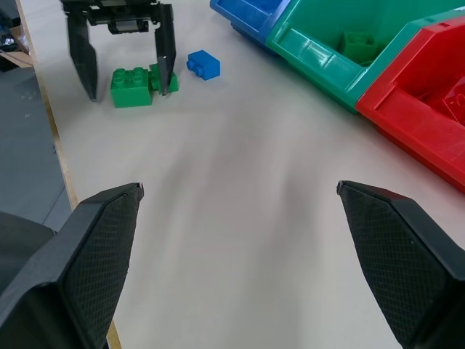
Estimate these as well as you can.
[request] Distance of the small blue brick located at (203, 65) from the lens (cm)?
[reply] Looks like 27.6 cm.
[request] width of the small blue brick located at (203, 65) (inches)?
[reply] Somewhere near 1.0 in.
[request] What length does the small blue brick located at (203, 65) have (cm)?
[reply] Probably 3.6 cm.
